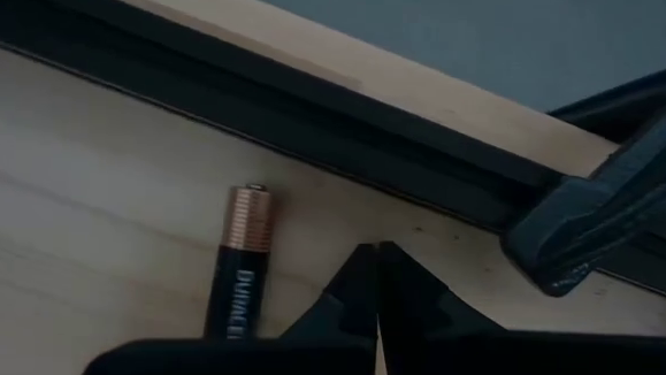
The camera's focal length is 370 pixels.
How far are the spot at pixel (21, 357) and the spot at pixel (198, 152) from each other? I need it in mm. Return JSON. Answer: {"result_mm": 78}
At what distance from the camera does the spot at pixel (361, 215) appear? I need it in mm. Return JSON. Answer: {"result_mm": 112}
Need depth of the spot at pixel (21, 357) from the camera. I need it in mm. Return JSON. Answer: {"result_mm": 106}
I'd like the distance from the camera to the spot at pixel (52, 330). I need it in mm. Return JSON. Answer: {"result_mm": 107}
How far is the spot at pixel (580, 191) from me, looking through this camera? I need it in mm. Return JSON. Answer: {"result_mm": 89}
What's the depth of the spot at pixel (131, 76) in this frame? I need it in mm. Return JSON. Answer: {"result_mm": 98}
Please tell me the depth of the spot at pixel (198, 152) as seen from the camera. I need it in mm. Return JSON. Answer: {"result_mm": 112}
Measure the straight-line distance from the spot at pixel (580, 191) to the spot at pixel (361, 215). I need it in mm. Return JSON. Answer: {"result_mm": 56}
